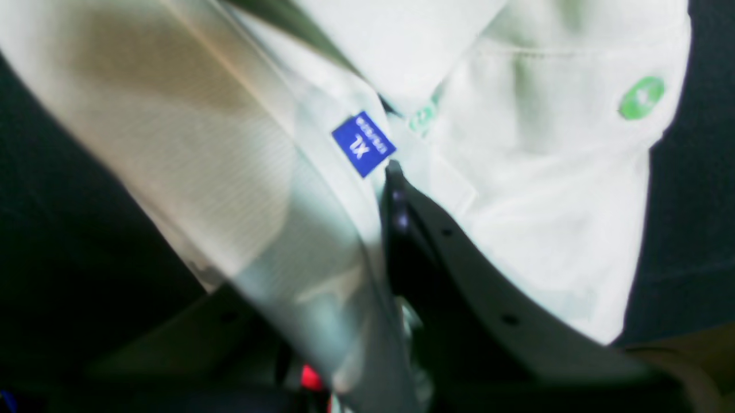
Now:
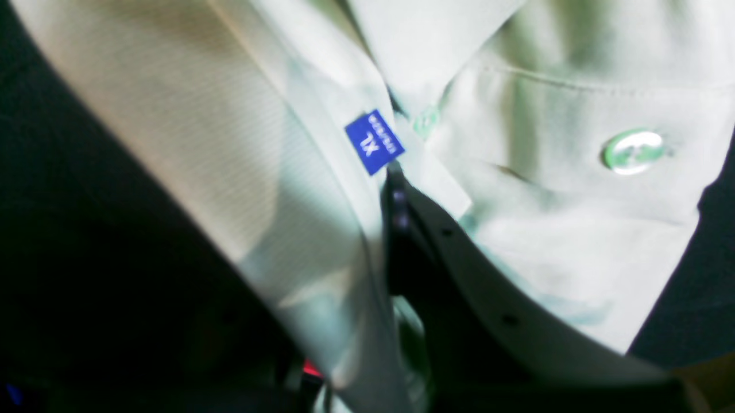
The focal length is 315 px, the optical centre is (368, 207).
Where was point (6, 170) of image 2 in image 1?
out of view
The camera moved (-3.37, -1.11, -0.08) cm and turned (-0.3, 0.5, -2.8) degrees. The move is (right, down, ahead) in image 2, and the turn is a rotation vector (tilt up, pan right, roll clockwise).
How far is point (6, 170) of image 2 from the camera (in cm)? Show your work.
In image 1: out of view, so can't triangulate
Estimated depth ≈ 16.1 cm
